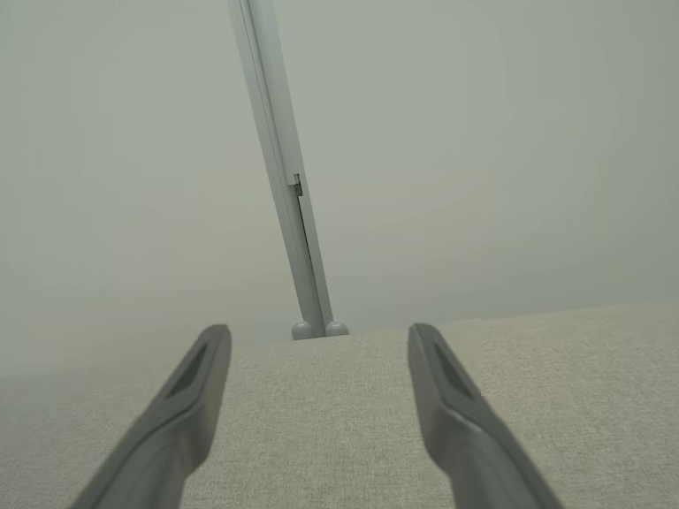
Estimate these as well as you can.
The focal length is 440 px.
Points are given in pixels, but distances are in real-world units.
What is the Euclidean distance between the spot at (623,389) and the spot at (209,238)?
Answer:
About 62.1 centimetres apart.
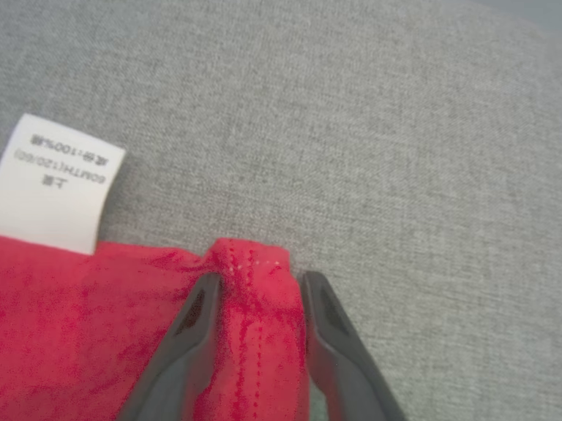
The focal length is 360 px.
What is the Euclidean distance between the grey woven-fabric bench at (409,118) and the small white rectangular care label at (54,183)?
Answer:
About 11.0 centimetres apart.
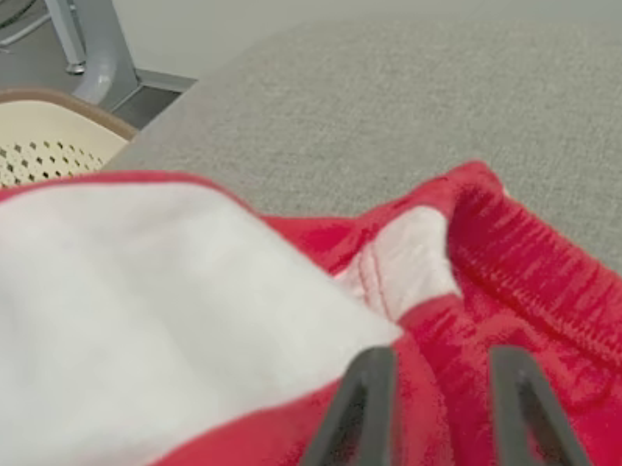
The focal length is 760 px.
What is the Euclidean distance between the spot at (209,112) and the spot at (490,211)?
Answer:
About 18.3 centimetres apart.
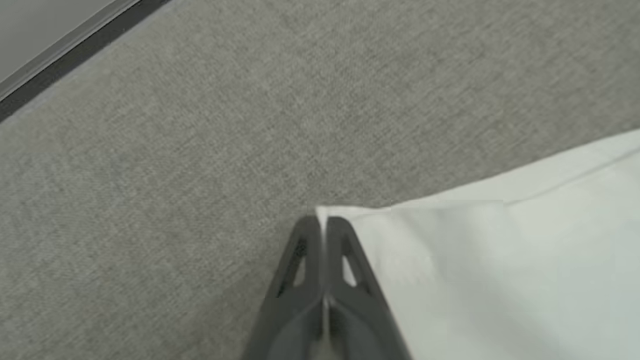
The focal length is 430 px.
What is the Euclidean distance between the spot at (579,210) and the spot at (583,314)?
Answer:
About 2.8 centimetres apart.
